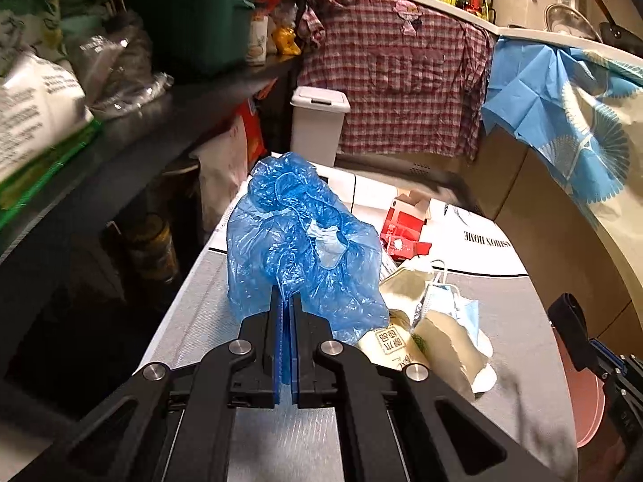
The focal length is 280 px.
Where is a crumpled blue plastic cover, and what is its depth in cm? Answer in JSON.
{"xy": [304, 246], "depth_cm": 13.9}
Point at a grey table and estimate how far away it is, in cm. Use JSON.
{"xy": [278, 446], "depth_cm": 15.0}
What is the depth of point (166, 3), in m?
0.252
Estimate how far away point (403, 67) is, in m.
0.860
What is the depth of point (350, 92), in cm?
96.6
